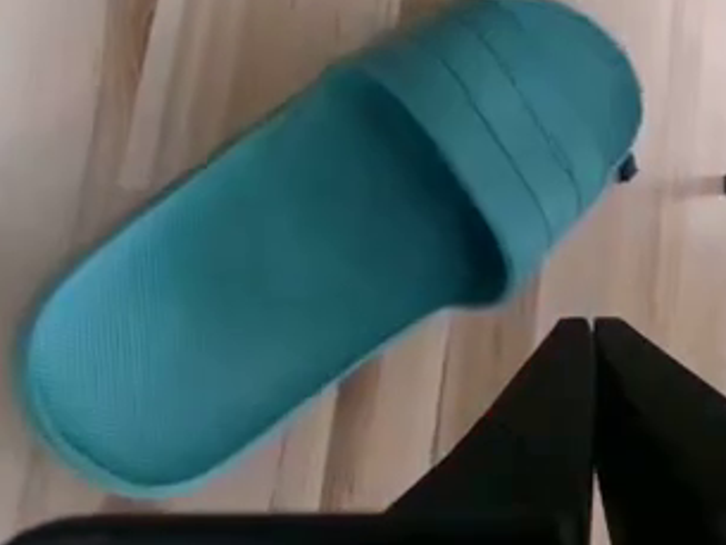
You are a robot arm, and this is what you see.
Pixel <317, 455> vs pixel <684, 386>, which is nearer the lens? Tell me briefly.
The closer one is pixel <684, 386>.

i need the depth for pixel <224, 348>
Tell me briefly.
Roughly 27.9 centimetres from the viewpoint.

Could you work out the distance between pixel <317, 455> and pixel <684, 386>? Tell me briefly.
About 23.5 centimetres.

